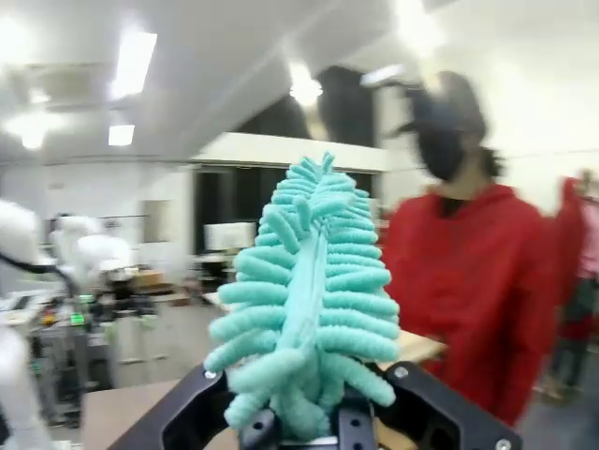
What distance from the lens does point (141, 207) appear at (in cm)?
521.3

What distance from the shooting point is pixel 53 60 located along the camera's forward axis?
6.740 feet

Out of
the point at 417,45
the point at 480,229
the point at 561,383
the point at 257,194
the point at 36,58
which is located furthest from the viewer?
the point at 257,194

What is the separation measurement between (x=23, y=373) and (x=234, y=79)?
2546mm

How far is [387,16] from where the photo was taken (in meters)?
1.67

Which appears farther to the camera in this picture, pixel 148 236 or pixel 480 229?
pixel 148 236

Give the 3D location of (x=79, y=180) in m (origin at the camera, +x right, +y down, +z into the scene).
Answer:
(-3.529, -0.852, 4.559)

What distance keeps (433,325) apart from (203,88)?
2774 millimetres

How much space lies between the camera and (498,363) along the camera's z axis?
23.48 inches

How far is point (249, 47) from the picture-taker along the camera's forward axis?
211.1cm

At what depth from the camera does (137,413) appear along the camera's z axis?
78.3 cm

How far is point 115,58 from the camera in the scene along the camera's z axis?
223.7 cm

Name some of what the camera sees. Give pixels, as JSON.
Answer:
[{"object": "duster", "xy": [304, 300]}]

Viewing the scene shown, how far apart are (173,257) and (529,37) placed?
6631mm

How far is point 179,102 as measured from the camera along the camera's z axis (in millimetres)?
2981

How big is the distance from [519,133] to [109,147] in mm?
6007

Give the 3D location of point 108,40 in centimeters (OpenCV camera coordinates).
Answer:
(-145.8, -146.7, 197.7)

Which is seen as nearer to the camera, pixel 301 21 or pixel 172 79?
pixel 301 21
